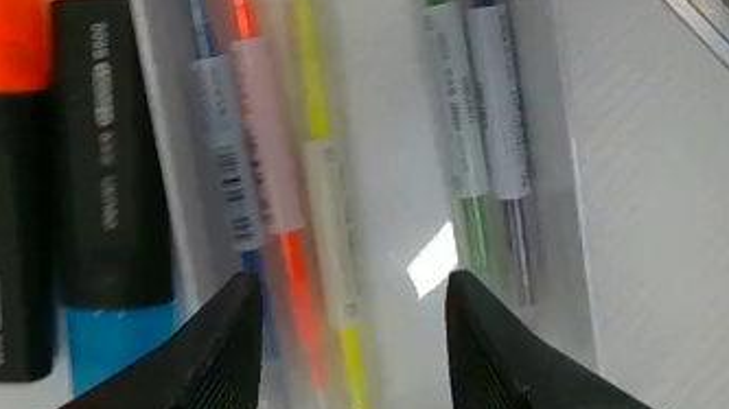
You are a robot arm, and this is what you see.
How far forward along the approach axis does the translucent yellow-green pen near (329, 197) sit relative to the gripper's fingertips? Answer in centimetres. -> 5.3 centimetres
